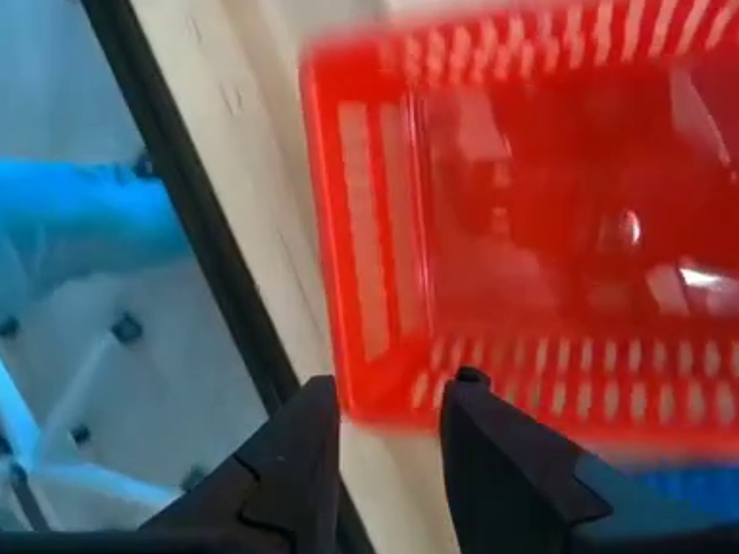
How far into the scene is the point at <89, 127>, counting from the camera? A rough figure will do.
50 inches.
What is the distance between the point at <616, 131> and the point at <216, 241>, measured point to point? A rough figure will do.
6 inches.
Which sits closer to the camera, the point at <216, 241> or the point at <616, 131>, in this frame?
The point at <616, 131>.
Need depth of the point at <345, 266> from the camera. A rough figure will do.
7 inches.
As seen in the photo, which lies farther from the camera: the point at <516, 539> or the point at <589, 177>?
The point at <589, 177>.
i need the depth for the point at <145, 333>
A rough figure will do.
53 inches.
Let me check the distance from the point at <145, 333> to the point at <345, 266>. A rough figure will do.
49 inches.
